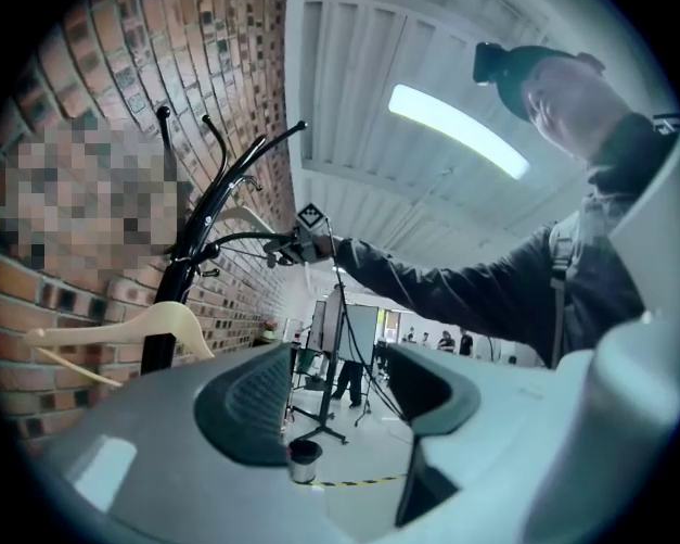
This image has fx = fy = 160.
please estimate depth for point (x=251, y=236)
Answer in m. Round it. ~0.32m
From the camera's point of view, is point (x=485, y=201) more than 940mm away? yes
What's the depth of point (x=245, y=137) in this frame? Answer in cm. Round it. ~54cm
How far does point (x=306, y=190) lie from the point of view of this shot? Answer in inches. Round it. ~81in
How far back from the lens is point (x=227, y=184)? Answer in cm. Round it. ~27cm
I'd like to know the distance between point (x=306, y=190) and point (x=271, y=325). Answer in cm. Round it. ~175cm
